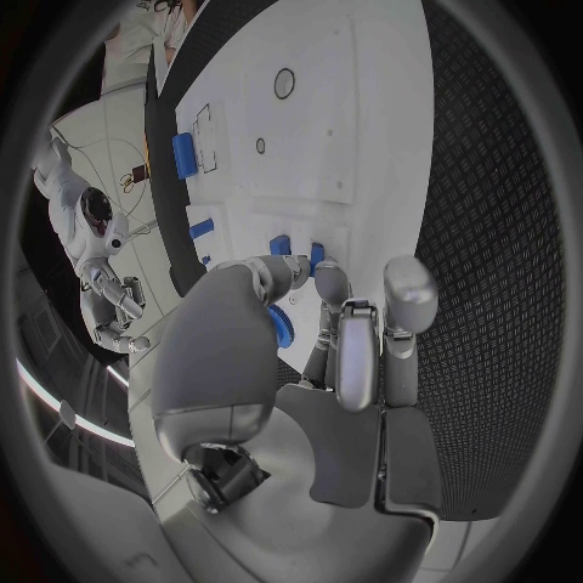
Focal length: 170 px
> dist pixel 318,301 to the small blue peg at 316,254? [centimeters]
5.5
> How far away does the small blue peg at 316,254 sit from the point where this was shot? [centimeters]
13.4
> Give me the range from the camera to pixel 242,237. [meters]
0.214
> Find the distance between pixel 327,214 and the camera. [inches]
5.0
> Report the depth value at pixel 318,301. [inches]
7.0
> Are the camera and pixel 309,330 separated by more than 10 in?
nope
